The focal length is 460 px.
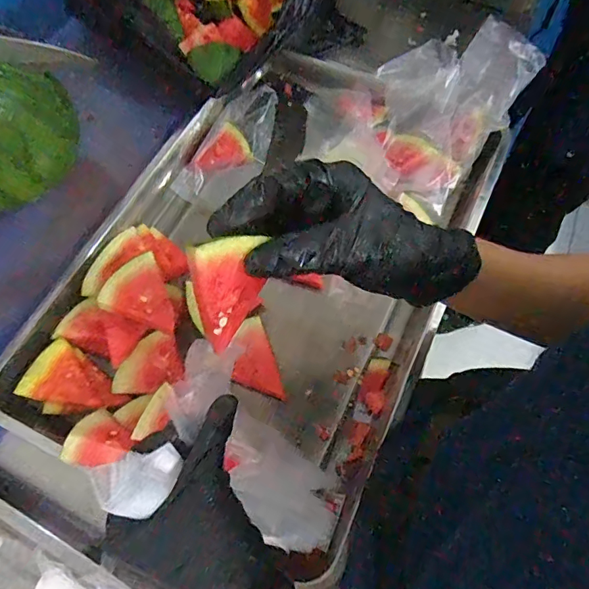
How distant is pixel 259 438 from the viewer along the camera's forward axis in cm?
47.0

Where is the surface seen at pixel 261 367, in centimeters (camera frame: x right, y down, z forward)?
(-3.6, 7.9, 50.2)

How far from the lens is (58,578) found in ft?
1.323

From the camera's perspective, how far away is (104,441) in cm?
43.1

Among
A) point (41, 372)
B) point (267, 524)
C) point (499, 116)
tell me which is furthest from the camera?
point (499, 116)

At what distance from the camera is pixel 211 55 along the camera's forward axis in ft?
1.913

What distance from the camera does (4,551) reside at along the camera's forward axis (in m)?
0.447

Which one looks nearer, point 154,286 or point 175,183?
point 154,286

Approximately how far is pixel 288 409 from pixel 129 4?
1.727 feet

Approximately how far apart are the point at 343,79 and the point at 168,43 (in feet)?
0.760

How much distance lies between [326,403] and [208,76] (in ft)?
1.422

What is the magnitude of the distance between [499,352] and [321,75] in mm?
427

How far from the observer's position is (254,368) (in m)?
0.501

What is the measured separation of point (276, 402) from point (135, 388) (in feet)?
0.486

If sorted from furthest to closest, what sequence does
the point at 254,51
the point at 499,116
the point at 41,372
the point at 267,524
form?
the point at 254,51 → the point at 499,116 → the point at 41,372 → the point at 267,524

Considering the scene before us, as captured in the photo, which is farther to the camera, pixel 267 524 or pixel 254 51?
pixel 254 51

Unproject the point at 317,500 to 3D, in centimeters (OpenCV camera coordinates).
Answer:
(2.2, 19.3, 43.8)

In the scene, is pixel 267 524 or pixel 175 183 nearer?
pixel 267 524

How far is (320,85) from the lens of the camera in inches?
24.60

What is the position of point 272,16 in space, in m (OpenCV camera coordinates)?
(-0.029, -0.369, 0.600)

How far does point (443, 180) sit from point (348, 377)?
0.914 ft

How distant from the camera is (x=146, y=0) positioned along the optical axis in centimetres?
57.6

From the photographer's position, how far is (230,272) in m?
0.254
